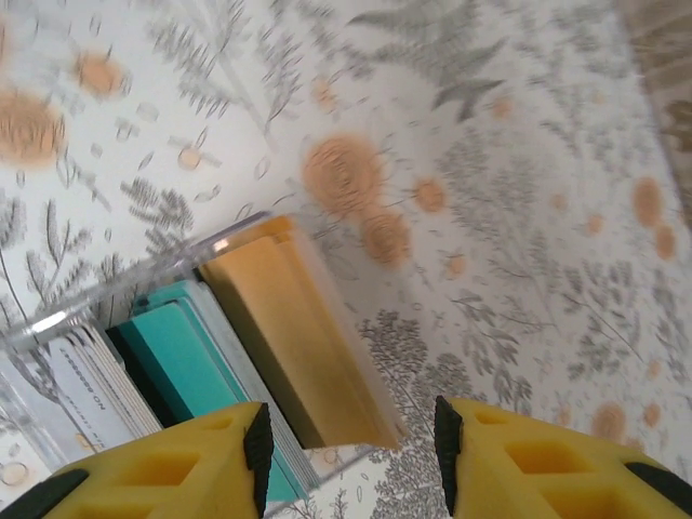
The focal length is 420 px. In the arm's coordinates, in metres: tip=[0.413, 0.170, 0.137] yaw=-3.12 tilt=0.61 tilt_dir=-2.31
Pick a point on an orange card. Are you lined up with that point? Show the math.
Orange card: pixel (293, 336)
Going straight down, the gripper lands at: (272, 357)
Error right in the image ≈ 0.005 m
Error up in the image ≈ 0.009 m
Image right, in the arm's axes = (cos(yaw), sin(yaw)) = (cos(-3.12), sin(-3.12)) = (-1.000, -0.022)
Image up, in the arm's axes = (-sin(yaw), cos(yaw)) = (0.022, -1.000)
Move = error right * image right + error up * image up = 0.005 * (-1.000, -0.022) + 0.009 * (0.022, -1.000) = (-0.005, -0.009) m
Goal = tip + move = (0.413, 0.170) + (-0.005, -0.009) = (0.408, 0.161) m
Length of the move = sqrt((-0.005)^2 + (-0.009)^2) = 0.010 m
Lined up (within 0.02 m)? 0.010 < 0.02, so yes
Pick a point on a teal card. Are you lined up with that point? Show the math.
Teal card: pixel (185, 358)
Going straight down, the gripper lands at: (272, 357)
Error right in the image ≈ -0.030 m
Error up in the image ≈ 0.003 m
Image right, in the arm's axes = (cos(yaw), sin(yaw)) = (cos(-3.12), sin(-3.12)) = (-1.000, -0.022)
Image up, in the arm's axes = (-sin(yaw), cos(yaw)) = (0.022, -1.000)
Move = error right * image right + error up * image up = -0.030 * (-1.000, -0.022) + 0.003 * (0.022, -1.000) = (0.030, -0.002) m
Goal = tip + move = (0.413, 0.170) + (0.030, -0.002) = (0.443, 0.168) m
Length of the move = sqrt(0.030^2 + (-0.002)^2) = 0.030 m
Lined up (within 0.02 m)? 0.030 >= 0.02, so no
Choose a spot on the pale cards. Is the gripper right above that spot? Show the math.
Pale cards: pixel (98, 378)
Going straight down, the gripper lands at: (272, 357)
Error right in the image ≈ -0.056 m
Error up in the image ≈ -0.002 m
Image right, in the arm's axes = (cos(yaw), sin(yaw)) = (cos(-3.12), sin(-3.12)) = (-1.000, -0.022)
Image up, in the arm's axes = (-sin(yaw), cos(yaw)) = (0.022, -1.000)
Move = error right * image right + error up * image up = -0.056 * (-1.000, -0.022) + (-0.002) * (0.022, -1.000) = (0.056, 0.003) m
Goal = tip + move = (0.413, 0.170) + (0.056, 0.003) = (0.469, 0.173) m
Length of the move = sqrt(0.056^2 + 0.003^2) = 0.056 m
Lined up (within 0.02 m)? 0.056 >= 0.02, so no
